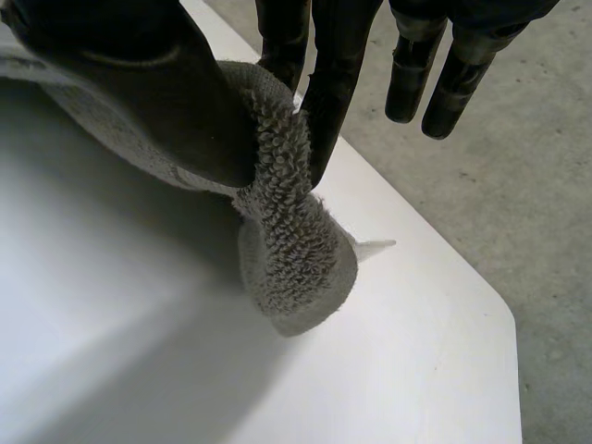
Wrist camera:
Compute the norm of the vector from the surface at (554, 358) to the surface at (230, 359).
I'd say 0.669 meters.
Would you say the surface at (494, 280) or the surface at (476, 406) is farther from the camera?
It's the surface at (494, 280).
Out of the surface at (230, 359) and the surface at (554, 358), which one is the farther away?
The surface at (554, 358).
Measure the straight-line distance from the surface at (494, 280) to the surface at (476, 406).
Roughly 0.334 meters.
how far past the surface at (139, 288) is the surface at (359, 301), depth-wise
Roughly 0.131 meters.
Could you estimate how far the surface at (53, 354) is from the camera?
The depth is 0.190 meters.
